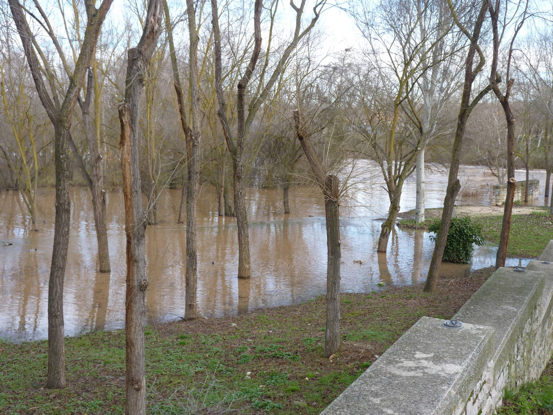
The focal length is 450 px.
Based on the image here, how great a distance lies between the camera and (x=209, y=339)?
672 cm

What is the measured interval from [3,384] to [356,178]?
191 inches

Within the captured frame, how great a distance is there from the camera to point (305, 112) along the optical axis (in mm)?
5875

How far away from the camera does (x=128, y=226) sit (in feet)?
12.5

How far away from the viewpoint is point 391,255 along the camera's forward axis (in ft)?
45.9

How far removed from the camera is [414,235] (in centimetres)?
1711

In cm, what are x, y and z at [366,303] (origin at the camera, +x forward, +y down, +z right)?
(855, 181, 169)

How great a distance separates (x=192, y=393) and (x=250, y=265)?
747 centimetres

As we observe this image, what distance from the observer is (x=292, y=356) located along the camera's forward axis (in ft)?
18.1

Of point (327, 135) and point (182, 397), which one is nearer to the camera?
point (182, 397)

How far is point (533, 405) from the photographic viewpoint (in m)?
4.16

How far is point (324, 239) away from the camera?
16766mm

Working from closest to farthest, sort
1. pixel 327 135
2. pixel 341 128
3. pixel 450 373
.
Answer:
pixel 450 373 < pixel 327 135 < pixel 341 128

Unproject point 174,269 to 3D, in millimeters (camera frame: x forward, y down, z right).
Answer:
(12469, 1693, -2794)

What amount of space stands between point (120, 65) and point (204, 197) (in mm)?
13093

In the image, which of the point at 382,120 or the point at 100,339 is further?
the point at 382,120

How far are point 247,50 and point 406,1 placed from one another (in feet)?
14.2

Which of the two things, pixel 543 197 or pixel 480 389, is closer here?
pixel 480 389

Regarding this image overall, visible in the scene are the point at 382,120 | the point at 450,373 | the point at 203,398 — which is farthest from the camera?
the point at 382,120

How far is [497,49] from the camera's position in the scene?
27.4 feet

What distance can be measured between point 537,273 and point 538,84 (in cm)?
1685

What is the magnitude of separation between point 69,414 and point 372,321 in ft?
14.5

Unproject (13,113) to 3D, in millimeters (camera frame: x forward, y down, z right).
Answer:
(15609, -3228, -9039)
